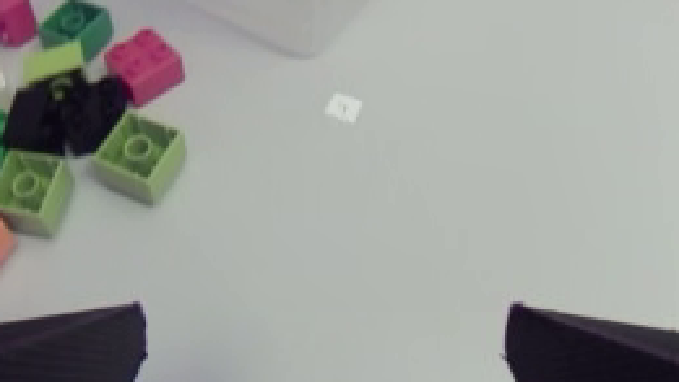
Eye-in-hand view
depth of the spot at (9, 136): 246 millimetres.
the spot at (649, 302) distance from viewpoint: 257 millimetres.
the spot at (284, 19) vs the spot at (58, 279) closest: The spot at (58, 279).
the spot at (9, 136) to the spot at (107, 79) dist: 59 millimetres.
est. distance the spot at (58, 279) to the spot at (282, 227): 106 millimetres.
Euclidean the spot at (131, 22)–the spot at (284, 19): 102 millimetres.
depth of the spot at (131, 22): 334 millimetres.
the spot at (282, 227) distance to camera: 267 millimetres.
